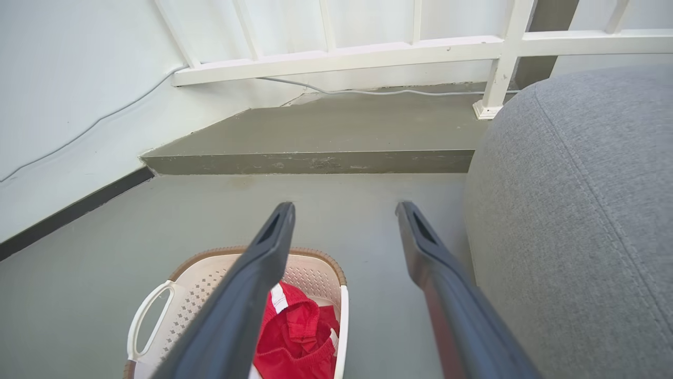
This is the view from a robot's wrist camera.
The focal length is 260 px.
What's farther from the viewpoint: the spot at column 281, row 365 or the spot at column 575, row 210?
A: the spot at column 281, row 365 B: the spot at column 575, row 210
A
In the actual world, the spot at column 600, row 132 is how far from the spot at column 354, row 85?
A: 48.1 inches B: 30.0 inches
B
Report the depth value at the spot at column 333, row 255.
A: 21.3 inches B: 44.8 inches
A
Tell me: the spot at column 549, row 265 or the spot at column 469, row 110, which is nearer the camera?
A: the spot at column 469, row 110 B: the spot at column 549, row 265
B
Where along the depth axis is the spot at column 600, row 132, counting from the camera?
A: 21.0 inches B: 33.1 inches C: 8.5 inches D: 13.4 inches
C
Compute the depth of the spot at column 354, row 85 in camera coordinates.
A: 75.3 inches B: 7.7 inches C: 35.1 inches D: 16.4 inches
C
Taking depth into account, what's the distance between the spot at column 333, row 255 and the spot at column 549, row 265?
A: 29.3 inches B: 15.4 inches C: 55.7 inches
B
